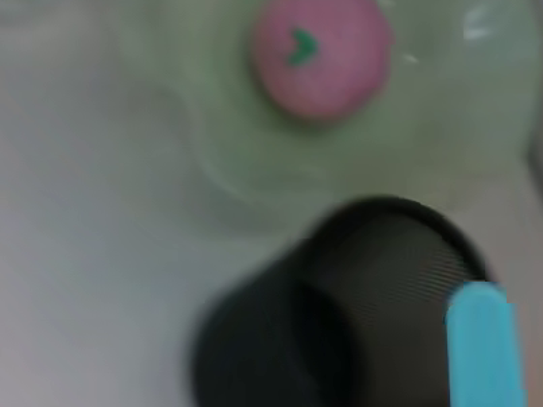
the surface at x=212, y=186 / the surface at x=410, y=298 distance - 11.0 centimetres
measured depth of the surface at x=212, y=186 - 37.2 centimetres
less depth (the surface at x=249, y=363 vs the surface at x=92, y=305) - the surface at x=249, y=363
the surface at x=437, y=70 distance from the surface at x=73, y=38 - 18.3 centimetres
